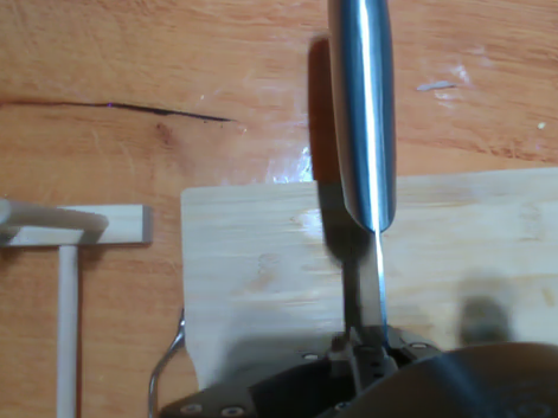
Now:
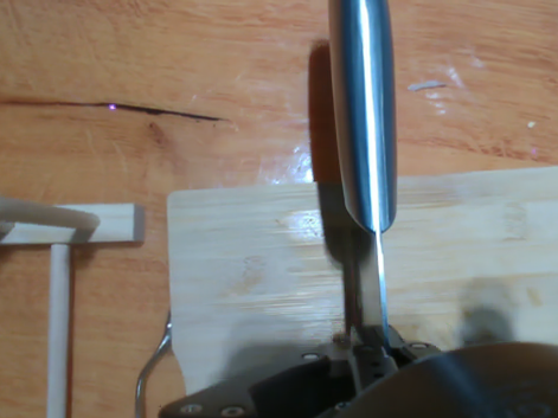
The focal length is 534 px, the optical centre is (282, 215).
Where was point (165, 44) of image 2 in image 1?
[172, 43]
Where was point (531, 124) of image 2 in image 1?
[541, 126]
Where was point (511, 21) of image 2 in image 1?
[521, 21]
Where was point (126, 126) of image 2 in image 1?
[133, 126]
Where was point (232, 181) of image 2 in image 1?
[241, 182]
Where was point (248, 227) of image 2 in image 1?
[258, 229]
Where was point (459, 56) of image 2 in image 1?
[468, 56]
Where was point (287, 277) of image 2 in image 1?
[297, 279]
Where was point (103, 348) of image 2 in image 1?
[112, 351]
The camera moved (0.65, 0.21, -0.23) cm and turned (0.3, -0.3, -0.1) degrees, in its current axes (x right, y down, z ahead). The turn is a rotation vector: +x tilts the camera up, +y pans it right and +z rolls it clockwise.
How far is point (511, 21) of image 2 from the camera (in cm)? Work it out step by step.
In image 1: (521, 21)
Lens distortion: small
With the camera's turn undone = (521, 21) rotated by (-0.3, 0.3, 0.1) degrees = (524, 24)
Parallax in x = 524 − 511 = 13 px
Pixels from centre = 524 − 282 = 242 px
Depth = (focal length × move right − pixels from centre × move ahead) / parallax = (534 × 0.65 − 242 × (-0.23)) / 13 = (347.1 − (-55.66)) / 13 = 402.76 / 13 = 31.0 cm
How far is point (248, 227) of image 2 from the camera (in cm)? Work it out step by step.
In image 1: (258, 229)
Lens distortion: small
With the camera's turn undone = (258, 229) rotated by (-0.3, 0.3, 0.1) degrees = (261, 232)
Parallax in x = 261 − 248 = 13 px
Pixels from centre = 261 − 282 = -21 px
Depth = (focal length × move right − pixels from centre × move ahead) / parallax = (534 × 0.65 − (-21) × (-0.23)) / 13 = (347.1 − 4.83) / 13 = 342.27 / 13 = 26.3 cm
